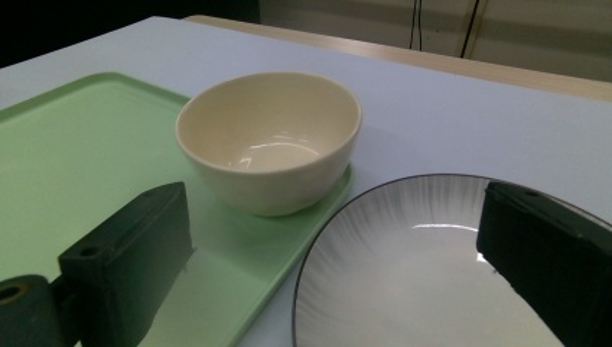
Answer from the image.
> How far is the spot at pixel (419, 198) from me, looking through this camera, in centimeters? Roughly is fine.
I'd estimate 20 cm.
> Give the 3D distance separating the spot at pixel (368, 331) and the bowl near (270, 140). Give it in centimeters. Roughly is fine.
About 17 cm apart.
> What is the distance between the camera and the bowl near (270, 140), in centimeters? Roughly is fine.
Close to 27 cm.
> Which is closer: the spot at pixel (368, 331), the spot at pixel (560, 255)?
The spot at pixel (560, 255) is closest.
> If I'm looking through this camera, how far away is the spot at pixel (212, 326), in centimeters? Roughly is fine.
Roughly 17 cm.
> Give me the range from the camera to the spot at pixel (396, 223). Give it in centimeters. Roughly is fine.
That's 20 cm.
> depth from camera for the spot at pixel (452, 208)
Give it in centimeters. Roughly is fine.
20 cm, roughly.
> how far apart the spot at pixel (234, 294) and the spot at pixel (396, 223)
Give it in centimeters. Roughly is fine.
Straight line: 11 cm.
